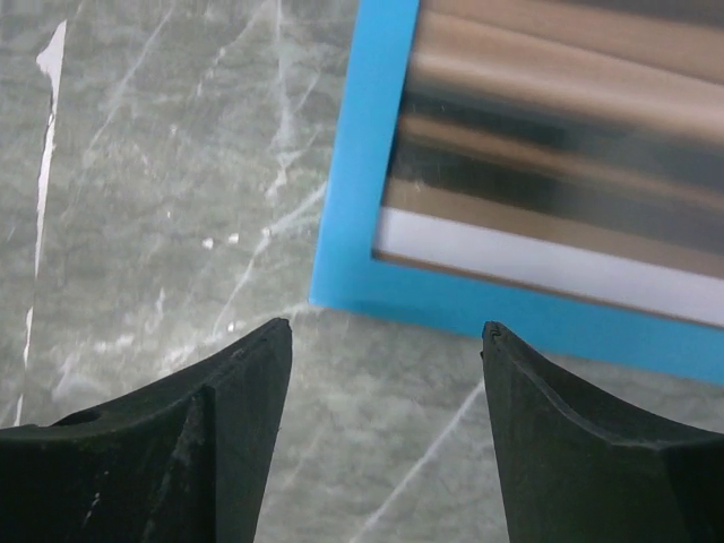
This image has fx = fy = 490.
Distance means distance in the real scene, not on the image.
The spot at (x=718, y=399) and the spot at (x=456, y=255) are 13 centimetres apart.
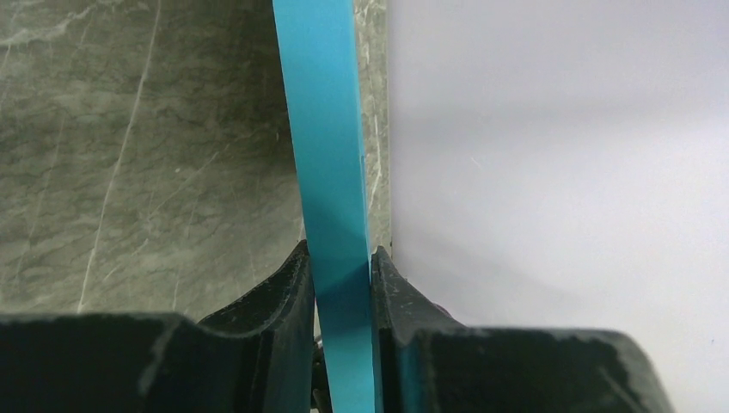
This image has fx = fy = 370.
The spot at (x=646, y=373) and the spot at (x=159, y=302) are 37 centimetres apart.
